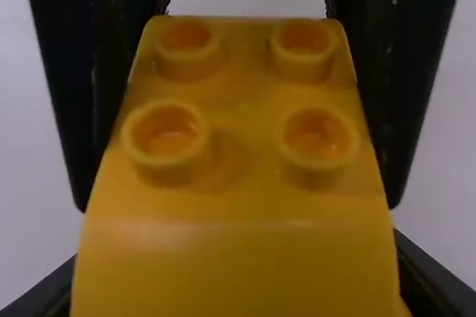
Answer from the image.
**Measure how far the yellow block near (x=239, y=221) is from the gripper's fingertips. Use centimeters. Answer in JSON.**
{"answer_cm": 4.4}

